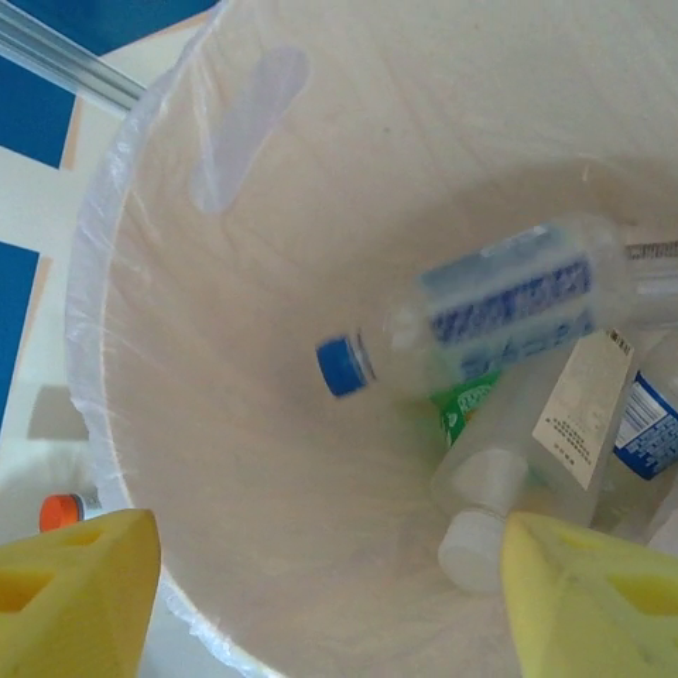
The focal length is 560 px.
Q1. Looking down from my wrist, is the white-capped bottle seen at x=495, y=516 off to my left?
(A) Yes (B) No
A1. B

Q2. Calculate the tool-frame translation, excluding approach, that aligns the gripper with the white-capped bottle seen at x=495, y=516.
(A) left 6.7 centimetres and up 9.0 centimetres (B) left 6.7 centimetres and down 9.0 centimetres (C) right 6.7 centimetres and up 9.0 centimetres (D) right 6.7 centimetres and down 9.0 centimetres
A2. D

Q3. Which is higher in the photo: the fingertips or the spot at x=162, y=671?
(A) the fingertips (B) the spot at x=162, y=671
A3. A

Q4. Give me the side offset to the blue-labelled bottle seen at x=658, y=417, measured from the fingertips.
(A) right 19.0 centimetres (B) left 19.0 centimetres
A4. A

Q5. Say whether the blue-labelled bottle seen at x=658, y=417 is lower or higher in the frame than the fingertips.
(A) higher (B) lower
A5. A

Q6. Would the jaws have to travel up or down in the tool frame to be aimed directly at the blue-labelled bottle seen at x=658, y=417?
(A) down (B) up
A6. A

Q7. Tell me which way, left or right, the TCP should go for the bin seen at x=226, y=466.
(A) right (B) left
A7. B

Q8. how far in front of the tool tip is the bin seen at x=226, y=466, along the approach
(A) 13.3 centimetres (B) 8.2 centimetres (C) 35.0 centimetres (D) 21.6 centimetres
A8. A

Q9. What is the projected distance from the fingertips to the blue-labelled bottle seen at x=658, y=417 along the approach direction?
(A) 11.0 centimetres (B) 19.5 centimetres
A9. B

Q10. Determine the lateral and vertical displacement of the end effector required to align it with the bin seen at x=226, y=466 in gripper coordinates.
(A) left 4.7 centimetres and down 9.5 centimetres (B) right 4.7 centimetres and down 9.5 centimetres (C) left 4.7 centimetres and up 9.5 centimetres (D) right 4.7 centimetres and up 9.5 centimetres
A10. A

